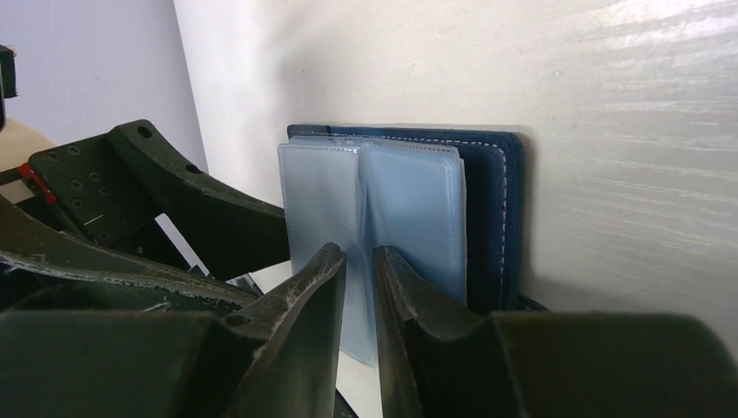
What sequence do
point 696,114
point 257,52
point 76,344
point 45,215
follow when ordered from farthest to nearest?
point 257,52
point 45,215
point 696,114
point 76,344

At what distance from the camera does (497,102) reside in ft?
0.32

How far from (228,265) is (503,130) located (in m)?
0.17

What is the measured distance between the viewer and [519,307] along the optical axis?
0.10 m

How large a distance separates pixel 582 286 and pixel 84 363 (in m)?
0.09

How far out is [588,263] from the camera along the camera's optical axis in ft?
0.28

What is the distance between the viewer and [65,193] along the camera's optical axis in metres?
0.17

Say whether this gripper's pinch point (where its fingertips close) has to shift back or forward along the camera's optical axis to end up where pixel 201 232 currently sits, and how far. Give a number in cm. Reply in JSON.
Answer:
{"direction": "forward", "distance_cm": 5.5}

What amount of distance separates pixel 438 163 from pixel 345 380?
19.0 centimetres

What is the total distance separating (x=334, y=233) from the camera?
6.51 inches

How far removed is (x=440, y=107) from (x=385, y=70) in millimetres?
32

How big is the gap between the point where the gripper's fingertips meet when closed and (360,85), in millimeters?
68

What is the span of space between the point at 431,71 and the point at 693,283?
0.275 feet

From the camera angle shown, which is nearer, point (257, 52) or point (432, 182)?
point (432, 182)

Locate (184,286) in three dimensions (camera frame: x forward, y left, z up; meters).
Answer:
(0.139, 0.068, -0.029)

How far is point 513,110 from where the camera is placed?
0.09 meters

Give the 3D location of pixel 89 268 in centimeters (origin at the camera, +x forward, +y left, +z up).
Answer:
(13.5, 10.1, -2.2)

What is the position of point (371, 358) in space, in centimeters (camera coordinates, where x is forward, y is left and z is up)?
(16.8, -0.2, -6.8)

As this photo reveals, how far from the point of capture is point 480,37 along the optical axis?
0.10 metres

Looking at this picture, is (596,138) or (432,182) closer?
(596,138)

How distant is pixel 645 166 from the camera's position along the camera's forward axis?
0.07 meters

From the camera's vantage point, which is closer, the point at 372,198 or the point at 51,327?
the point at 51,327

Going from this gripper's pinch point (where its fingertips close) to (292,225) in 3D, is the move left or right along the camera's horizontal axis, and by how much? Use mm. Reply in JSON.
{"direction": "left", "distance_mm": 34}

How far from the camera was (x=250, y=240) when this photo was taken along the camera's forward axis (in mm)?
200

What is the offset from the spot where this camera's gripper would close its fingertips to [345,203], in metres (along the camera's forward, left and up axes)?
(0.004, 0.006, 0.020)

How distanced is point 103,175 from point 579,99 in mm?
207

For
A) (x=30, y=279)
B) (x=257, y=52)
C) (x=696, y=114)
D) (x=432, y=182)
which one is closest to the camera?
(x=696, y=114)
